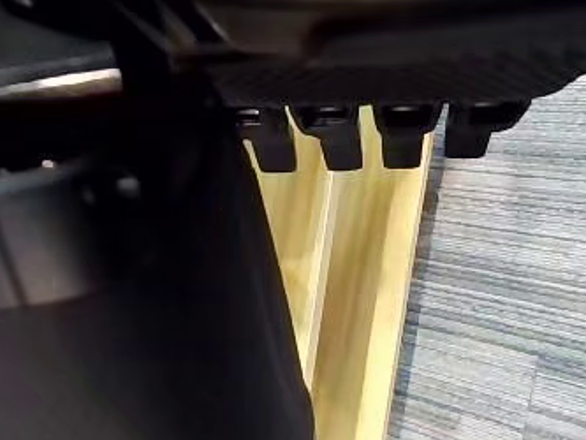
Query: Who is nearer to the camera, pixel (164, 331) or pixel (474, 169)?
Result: Pixel (164, 331), it seems.
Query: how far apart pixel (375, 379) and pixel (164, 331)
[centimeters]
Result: They're about 50.3 cm apart.
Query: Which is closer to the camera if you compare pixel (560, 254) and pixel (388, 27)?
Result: The closer one is pixel (388, 27).
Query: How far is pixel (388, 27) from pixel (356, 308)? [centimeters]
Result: 48.9 cm or so.
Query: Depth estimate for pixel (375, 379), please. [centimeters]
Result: Roughly 52.0 cm from the viewpoint.
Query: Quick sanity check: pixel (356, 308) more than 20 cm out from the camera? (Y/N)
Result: Y
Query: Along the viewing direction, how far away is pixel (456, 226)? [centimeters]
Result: Depth: 58.2 cm.
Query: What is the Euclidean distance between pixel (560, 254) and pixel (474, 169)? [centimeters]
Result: My estimate is 13.0 cm.
